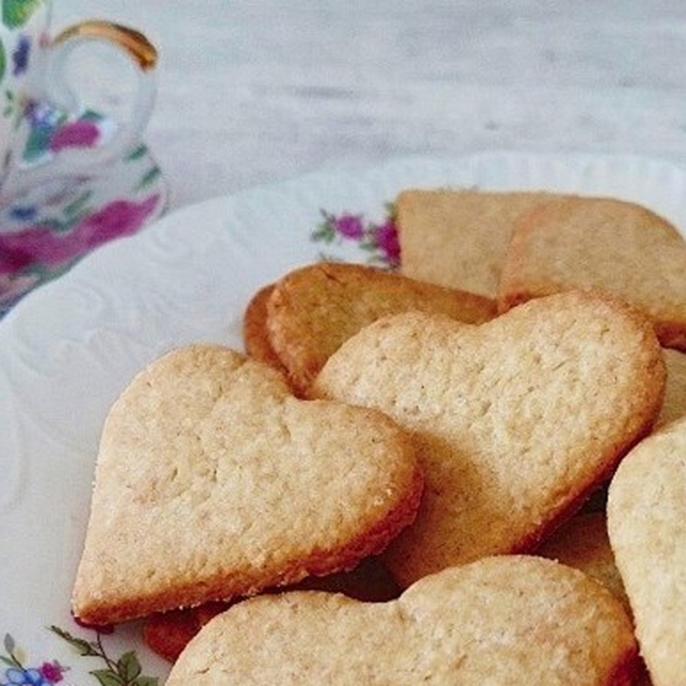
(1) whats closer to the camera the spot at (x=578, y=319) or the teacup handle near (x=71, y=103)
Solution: The spot at (x=578, y=319) sits closer.
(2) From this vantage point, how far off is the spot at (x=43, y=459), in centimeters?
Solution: Somewhere near 31.6 cm.
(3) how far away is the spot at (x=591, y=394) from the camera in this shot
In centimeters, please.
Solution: Estimated at 29.5 cm.
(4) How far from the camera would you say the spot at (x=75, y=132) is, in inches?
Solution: It's 16.8 in away.
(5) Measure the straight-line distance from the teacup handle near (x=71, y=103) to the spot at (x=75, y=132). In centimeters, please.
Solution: Looks like 1.2 cm.
